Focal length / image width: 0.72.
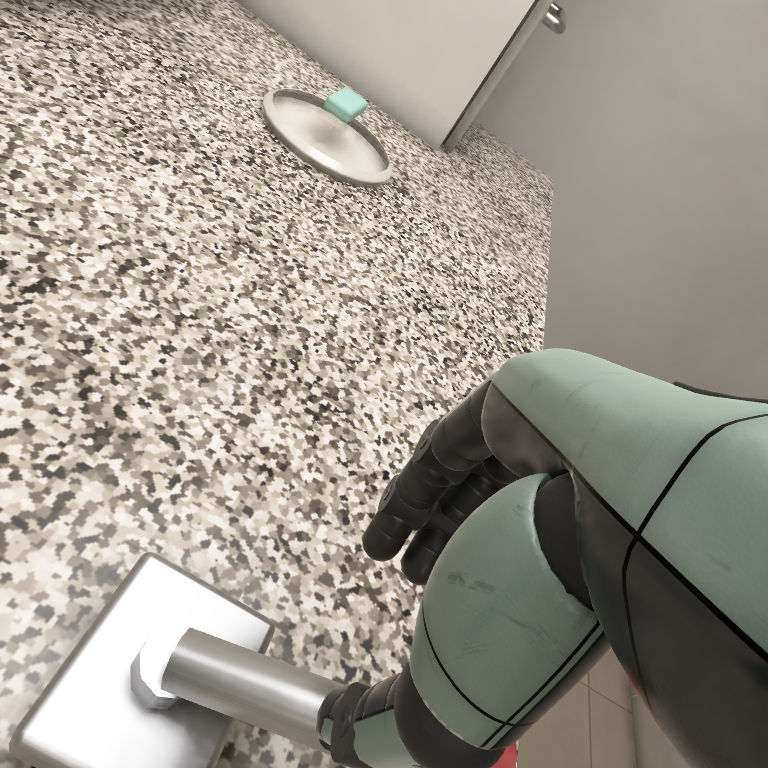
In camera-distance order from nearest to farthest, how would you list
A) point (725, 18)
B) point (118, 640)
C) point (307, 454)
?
point (118, 640) < point (307, 454) < point (725, 18)

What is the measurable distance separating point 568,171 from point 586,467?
1.325 metres

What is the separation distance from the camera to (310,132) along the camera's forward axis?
589 mm

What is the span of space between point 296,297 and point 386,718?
12.83 inches

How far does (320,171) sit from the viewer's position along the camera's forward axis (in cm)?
54.9

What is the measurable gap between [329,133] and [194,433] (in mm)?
444

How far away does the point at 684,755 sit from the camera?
63 millimetres

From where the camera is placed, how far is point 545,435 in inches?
3.90

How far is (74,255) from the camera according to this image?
1.053 feet

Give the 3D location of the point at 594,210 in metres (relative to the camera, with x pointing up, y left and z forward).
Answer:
(0.400, -0.485, 1.286)

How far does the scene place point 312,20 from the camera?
71.7 centimetres

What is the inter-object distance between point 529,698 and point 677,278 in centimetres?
144.2

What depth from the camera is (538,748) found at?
1.288 m

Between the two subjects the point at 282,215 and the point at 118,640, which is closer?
the point at 118,640

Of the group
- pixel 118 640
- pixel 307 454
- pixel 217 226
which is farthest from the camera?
pixel 217 226

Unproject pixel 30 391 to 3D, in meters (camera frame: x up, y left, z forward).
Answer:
(-0.003, 0.163, 0.257)

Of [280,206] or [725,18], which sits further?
[725,18]

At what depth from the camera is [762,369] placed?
1.403 meters

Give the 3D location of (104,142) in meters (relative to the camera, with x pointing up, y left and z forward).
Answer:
(0.173, 0.201, 0.401)

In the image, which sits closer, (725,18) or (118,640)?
(118,640)

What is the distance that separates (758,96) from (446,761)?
1.374 meters

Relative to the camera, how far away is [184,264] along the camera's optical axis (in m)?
0.364

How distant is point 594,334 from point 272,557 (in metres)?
1.358
